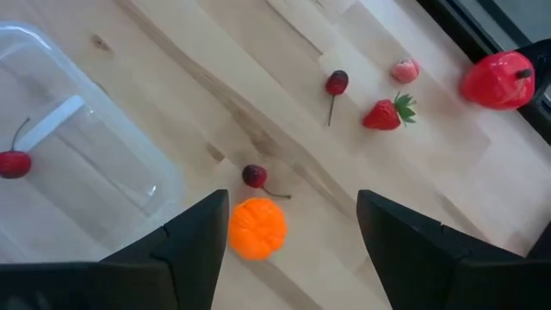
Is the single cherry at [12, 163] located on the left relative to the gripper in this image? Answer yes or no.
yes
Would the single cherry at [12, 163] remain out ahead of the end effector after it moves 4.3cm forward? Answer yes or no.
yes
